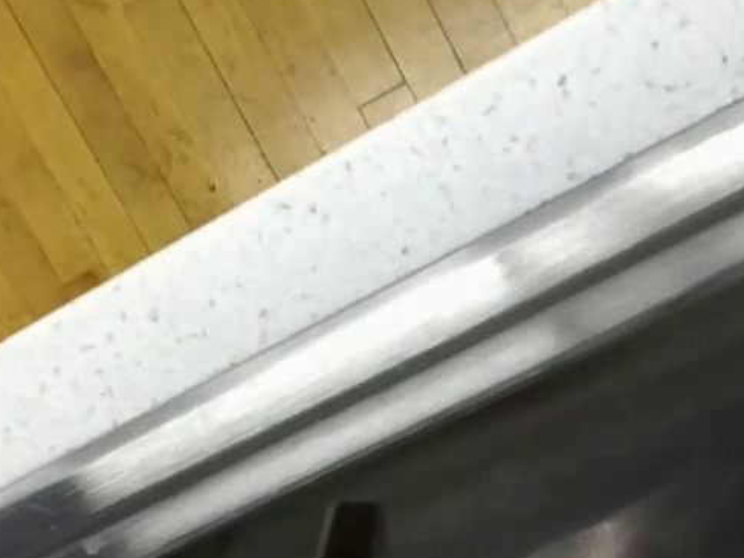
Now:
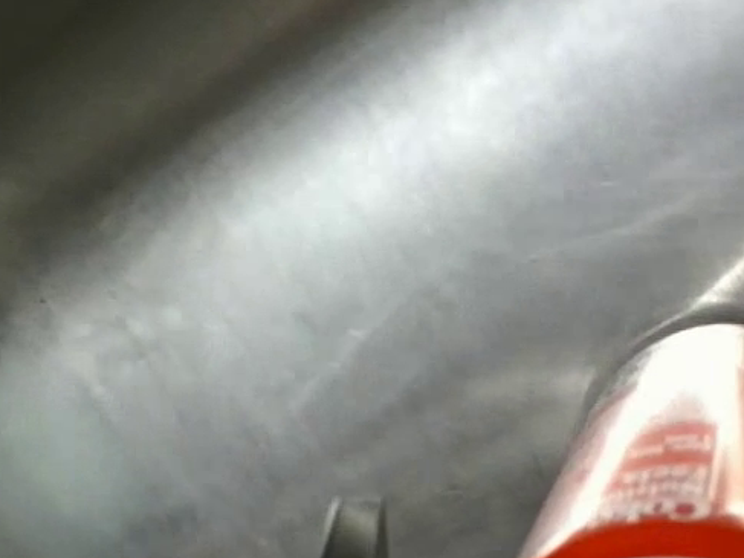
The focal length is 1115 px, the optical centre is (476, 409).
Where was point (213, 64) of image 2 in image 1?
[379, 461]
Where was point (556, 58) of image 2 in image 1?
[549, 472]
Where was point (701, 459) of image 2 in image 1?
out of view
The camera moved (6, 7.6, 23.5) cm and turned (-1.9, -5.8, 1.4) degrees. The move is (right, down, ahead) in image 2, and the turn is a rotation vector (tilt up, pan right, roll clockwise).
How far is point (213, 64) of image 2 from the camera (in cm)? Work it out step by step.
Match in image 1: (379, 461)
Lens distortion: small
Without the rotation = (379, 461) rotated by (1.9, 5.8, -1.4) degrees = (493, 425)
Disparity in y = 425 − 64 = 361 px
Pixels from centre = 425 − 409 = 16 px
Depth = (focal length × move down − pixels from centre × move ahead) ÷ disparity = (1115 × 7.6 − 16 × 23.5) ÷ 361 = (8474 − 376) ÷ 361 = 8098 ÷ 361 = 22.4 cm
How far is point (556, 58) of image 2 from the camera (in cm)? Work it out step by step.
Match in image 1: (549, 472)
Lens distortion: small
Without the rotation = (549, 472) rotated by (1.9, 5.8, -1.4) degrees = (664, 432)
Disparity in y = 432 − 58 = 374 px
Pixels from centre = 432 − 409 = 23 px
Depth = (focal length × move down − pixels from centre × move ahead) ÷ disparity = (1115 × 7.6 − 23 × 23.5) ÷ 374 = (8474 − 540.5) ÷ 374 = 7933.5 ÷ 374 = 21.2 cm
